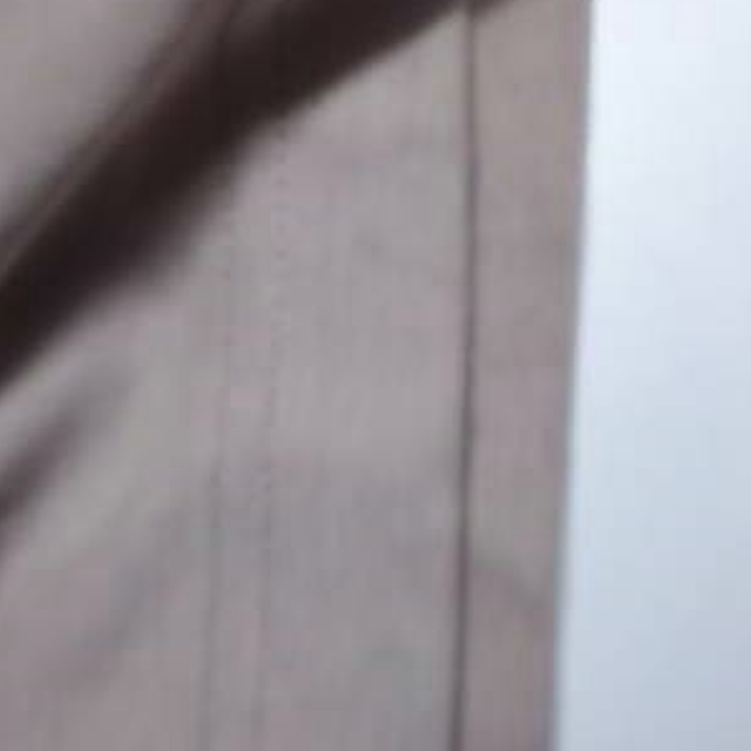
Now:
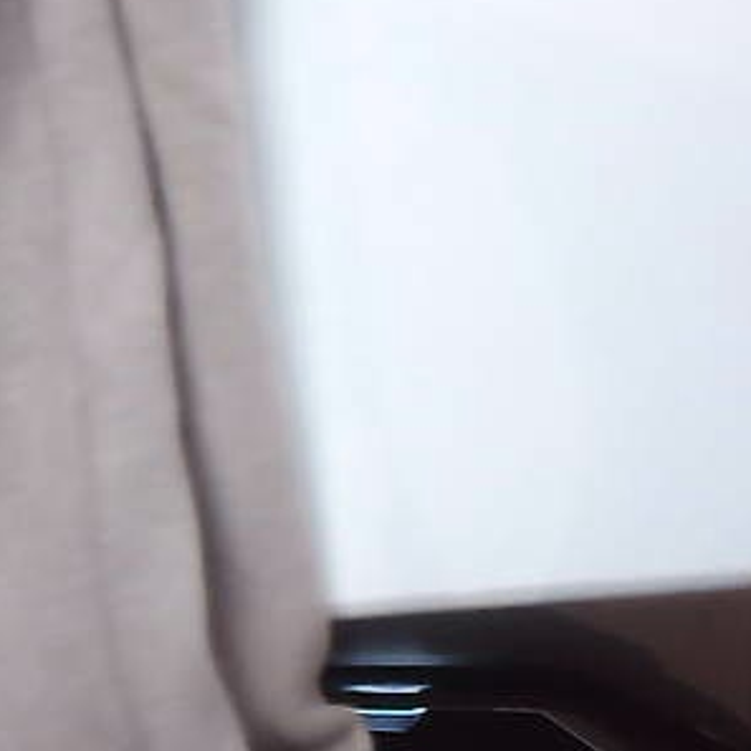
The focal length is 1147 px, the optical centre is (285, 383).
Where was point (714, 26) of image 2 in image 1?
out of view
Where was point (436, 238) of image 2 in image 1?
out of view
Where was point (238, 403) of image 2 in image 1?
out of view
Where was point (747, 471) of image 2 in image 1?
out of view
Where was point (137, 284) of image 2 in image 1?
out of view
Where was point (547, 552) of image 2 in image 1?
out of view
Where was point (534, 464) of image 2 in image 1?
out of view
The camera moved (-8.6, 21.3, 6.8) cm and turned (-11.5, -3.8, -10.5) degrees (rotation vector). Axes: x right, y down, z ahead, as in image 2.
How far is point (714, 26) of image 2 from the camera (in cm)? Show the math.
Same point in image 1: out of view, so can't triangulate
Depth by eye ≈ 9.7 cm
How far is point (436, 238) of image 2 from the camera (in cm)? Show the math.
Same point in image 1: out of view, so can't triangulate
Depth by eye ≈ 10.7 cm
